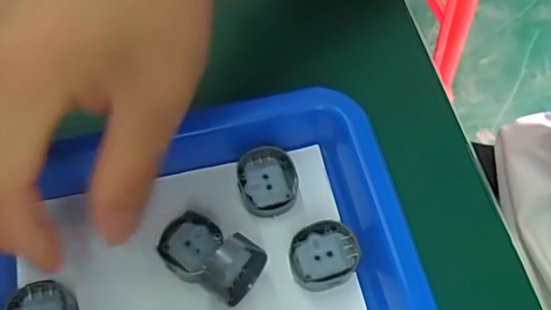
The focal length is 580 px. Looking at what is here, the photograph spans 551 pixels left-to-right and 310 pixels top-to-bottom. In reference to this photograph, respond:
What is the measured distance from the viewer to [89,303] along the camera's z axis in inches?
8.90

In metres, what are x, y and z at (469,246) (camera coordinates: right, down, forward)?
(0.108, 0.051, 0.321)

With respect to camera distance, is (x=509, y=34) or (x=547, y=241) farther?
(x=509, y=34)

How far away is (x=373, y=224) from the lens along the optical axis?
0.250 metres

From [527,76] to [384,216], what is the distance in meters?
1.042

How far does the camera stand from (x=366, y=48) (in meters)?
0.313

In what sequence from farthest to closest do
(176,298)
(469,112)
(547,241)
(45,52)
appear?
1. (469,112)
2. (547,241)
3. (176,298)
4. (45,52)

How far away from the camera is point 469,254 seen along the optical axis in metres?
0.320

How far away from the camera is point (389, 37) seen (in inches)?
12.38

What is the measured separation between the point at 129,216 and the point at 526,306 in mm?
226

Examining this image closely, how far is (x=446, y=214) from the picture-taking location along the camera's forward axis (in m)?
0.321

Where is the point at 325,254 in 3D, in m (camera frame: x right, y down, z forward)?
(0.020, 0.041, 0.234)

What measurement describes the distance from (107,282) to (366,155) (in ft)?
0.398

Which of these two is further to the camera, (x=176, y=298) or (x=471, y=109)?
(x=471, y=109)

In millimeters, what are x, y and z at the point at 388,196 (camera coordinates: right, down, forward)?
(49, 18, 252)

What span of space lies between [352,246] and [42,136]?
126 millimetres

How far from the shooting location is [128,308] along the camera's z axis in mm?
227

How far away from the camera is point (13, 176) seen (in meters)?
0.171

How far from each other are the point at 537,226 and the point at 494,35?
90.5 cm

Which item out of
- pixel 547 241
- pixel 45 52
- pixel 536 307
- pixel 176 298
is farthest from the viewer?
pixel 547 241

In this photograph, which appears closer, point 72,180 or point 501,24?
point 72,180

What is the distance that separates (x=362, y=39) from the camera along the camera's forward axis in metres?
0.311
